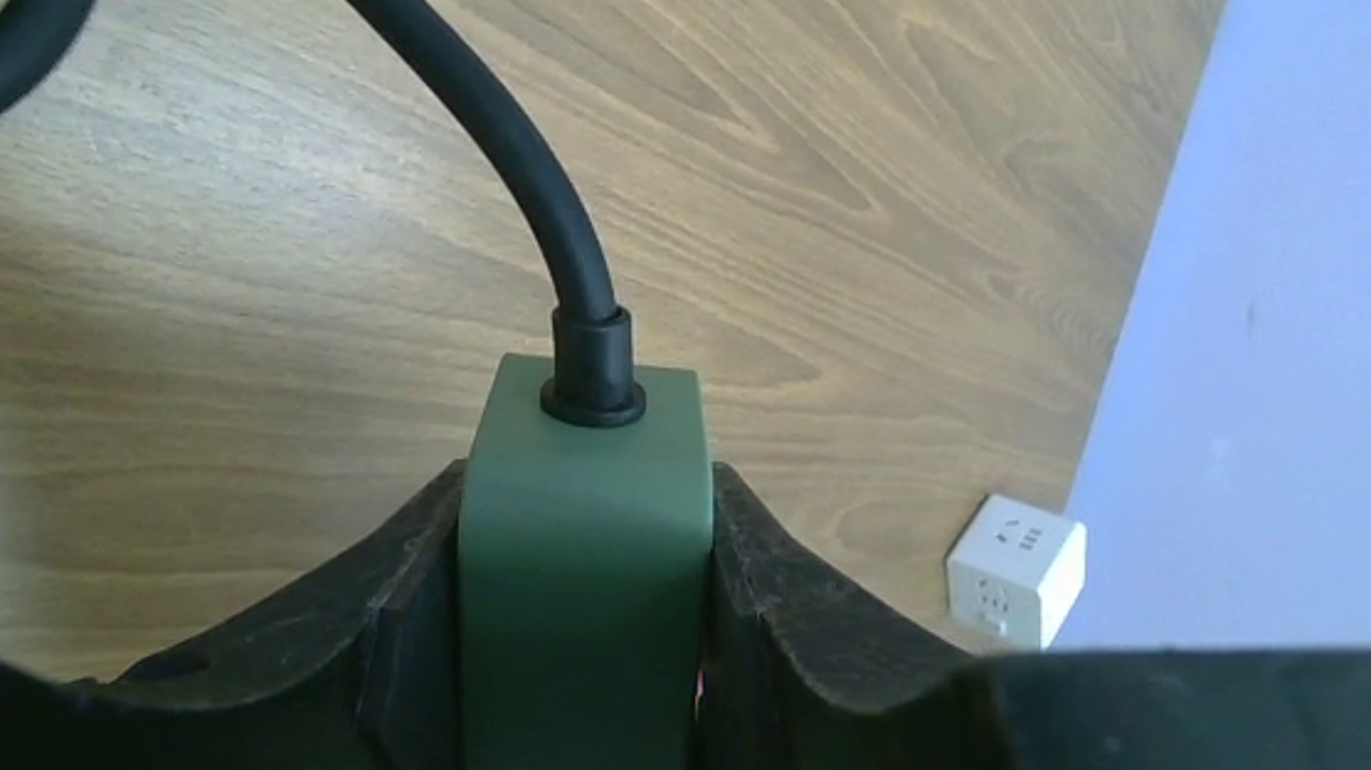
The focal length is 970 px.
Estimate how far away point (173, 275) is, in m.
0.198
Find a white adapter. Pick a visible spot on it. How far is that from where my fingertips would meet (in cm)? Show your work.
Where the fingertips would meet: pixel (592, 479), depth ≈ 14.9 cm
White adapter: pixel (1014, 568), depth ≈ 54.8 cm
Ahead = object depth - fingertip depth = 54.8 - 14.9 = 39.9 cm
Right of the fingertips ≈ 22.5 cm
Down from the fingertips ≈ 9.5 cm
Straight-line distance = sqrt(ahead^2 + right^2 + down^2) = sqrt(39.9^2 + 22.5^2 + 9.5^2) = 46.8 cm
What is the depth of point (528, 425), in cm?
12.1
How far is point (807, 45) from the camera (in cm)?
34.1
